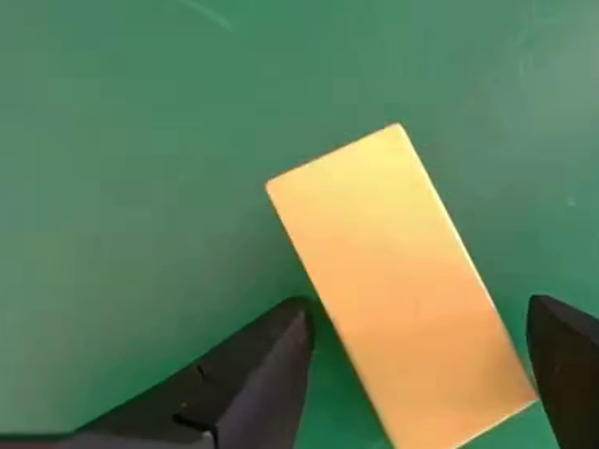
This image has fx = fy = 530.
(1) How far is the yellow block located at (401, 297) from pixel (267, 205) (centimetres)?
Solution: 3.2 centimetres
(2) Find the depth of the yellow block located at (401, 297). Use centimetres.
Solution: Roughly 9.0 centimetres from the viewpoint.
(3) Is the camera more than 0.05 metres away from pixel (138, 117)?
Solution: yes
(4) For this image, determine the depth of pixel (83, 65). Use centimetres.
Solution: Around 10.7 centimetres.
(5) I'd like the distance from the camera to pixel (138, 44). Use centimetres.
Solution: Looks like 10.7 centimetres.
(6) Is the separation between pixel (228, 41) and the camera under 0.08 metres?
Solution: no
